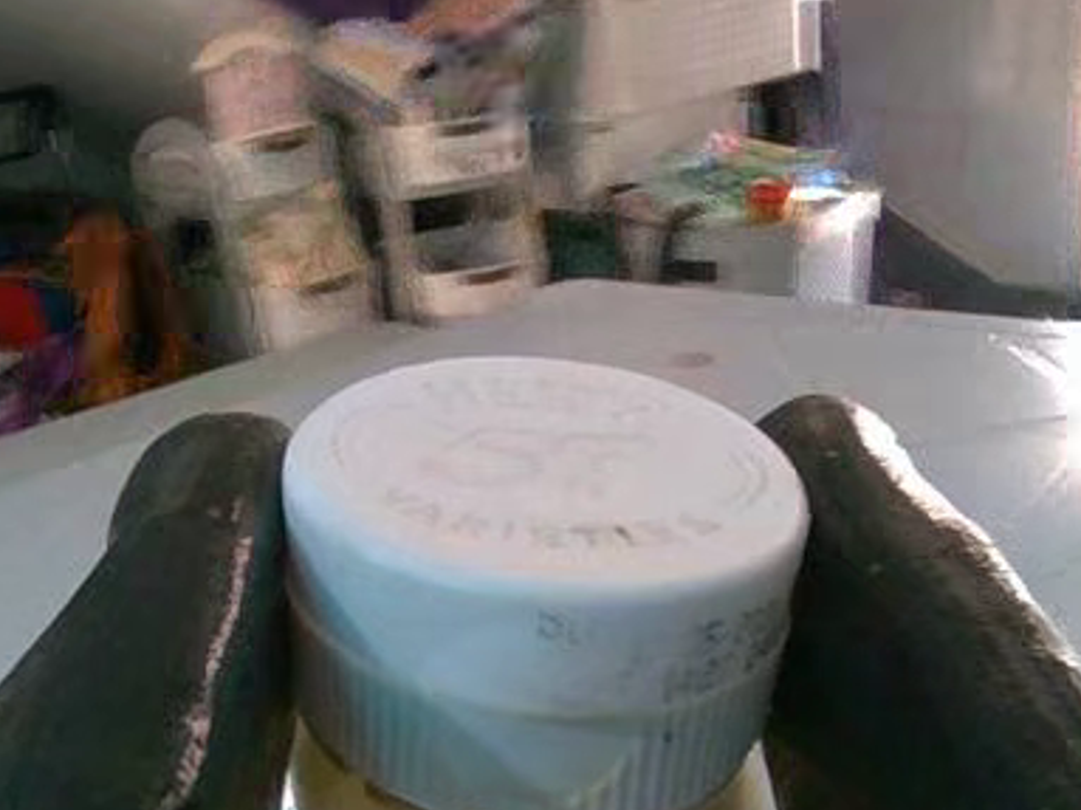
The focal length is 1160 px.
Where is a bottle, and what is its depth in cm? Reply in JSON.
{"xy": [543, 551], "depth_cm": 6.8}
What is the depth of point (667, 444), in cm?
8.5
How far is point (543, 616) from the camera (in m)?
0.065
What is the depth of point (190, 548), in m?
0.076
